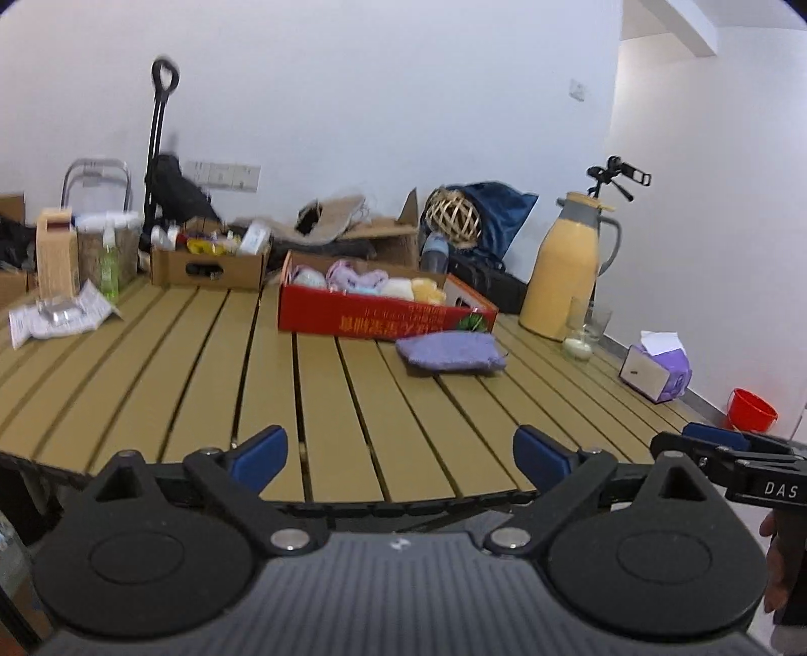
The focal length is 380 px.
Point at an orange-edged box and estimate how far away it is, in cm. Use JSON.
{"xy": [303, 311], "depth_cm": 50.2}
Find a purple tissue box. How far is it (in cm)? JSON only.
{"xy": [662, 377], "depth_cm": 51.9}
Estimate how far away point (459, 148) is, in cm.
123.1
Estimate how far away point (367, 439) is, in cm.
33.8
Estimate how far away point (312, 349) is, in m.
0.48
